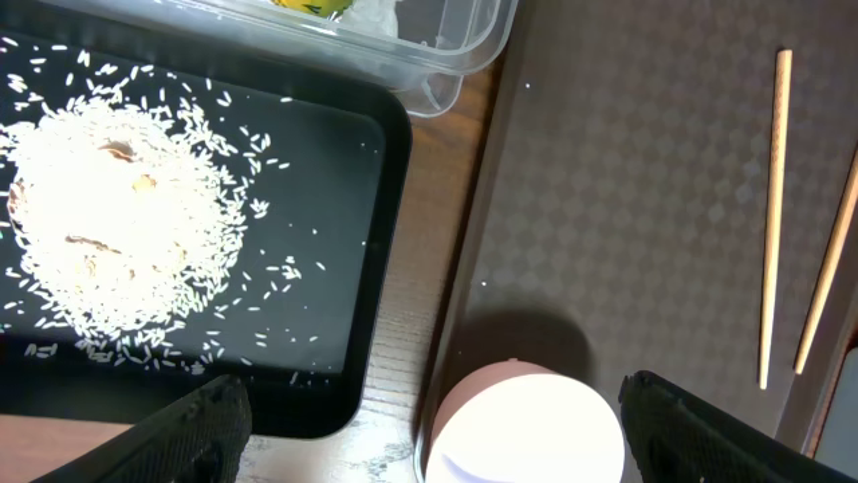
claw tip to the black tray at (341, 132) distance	18.9 centimeters.
